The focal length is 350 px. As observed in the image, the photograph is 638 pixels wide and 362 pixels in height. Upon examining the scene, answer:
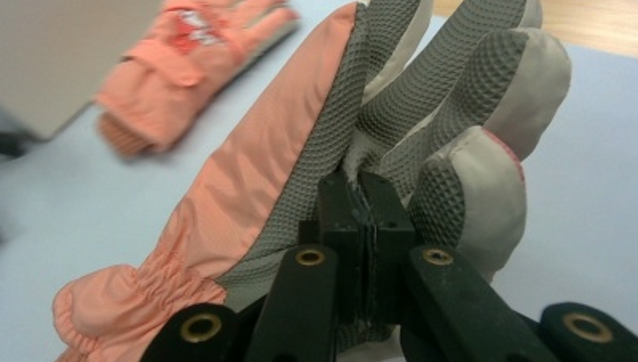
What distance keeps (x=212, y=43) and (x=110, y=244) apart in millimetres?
173

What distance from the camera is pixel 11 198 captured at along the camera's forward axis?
296 millimetres

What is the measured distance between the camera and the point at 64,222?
27.1cm

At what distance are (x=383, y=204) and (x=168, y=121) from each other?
0.23 metres

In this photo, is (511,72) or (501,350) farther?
(511,72)

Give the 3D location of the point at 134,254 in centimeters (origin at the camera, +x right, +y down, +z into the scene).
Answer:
(-12.9, 5.1, 24.3)

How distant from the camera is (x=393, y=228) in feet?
0.24

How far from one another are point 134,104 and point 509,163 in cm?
26.3

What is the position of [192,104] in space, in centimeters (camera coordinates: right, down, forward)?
(-10.1, -6.1, 27.8)

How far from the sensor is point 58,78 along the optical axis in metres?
0.31

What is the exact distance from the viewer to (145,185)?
0.27m

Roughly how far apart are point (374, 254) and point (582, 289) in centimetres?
16.0

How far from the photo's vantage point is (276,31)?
30.8cm

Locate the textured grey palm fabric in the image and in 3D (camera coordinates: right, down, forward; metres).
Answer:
(335,141), at (0.005, -0.012, 0.109)

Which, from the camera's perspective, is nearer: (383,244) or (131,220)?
(383,244)

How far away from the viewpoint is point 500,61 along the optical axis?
7.5 cm

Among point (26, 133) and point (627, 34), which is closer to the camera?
point (627, 34)

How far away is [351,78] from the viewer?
0.10m
